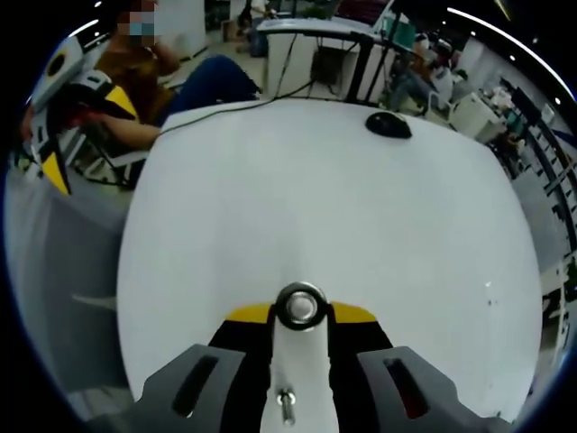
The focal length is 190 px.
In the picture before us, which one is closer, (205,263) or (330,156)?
(205,263)

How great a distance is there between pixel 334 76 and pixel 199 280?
236.5cm

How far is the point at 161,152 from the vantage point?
0.267m

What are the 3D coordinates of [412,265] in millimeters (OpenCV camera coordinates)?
(154, 59, 212)

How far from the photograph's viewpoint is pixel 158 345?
0.142 metres

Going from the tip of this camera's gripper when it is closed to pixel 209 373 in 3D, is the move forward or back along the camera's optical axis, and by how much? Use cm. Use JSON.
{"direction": "back", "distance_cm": 8.2}

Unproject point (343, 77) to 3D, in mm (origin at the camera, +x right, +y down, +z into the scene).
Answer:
(538, -1605, 1654)

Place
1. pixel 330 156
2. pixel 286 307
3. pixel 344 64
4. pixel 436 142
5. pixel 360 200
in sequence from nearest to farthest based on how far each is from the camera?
pixel 286 307 → pixel 360 200 → pixel 330 156 → pixel 436 142 → pixel 344 64

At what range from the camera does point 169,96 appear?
1.630 ft

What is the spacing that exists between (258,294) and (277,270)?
0.110ft

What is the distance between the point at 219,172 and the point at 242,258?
13.0cm

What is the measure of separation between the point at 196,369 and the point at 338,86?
243.5 cm

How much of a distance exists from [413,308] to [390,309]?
3.5 centimetres

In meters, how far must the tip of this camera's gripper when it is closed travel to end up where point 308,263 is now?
0.082

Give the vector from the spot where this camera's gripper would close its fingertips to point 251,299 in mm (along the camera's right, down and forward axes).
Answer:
(-50, 21, 57)

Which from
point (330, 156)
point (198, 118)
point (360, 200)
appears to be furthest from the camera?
point (198, 118)

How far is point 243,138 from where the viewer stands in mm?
286

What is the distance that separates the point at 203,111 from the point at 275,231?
31.5 centimetres

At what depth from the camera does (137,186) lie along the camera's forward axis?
23.3cm

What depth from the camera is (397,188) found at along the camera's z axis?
26.6 centimetres

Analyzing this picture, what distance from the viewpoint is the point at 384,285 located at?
19.9 cm

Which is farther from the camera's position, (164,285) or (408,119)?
(408,119)

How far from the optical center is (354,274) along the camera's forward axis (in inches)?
8.01

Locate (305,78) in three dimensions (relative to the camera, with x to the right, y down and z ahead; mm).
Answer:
(102, -1424, 1527)

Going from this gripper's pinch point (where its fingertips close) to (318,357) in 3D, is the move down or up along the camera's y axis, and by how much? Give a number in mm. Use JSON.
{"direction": "down", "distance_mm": 80}

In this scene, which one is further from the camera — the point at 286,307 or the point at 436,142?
the point at 436,142

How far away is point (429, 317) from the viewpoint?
0.181m
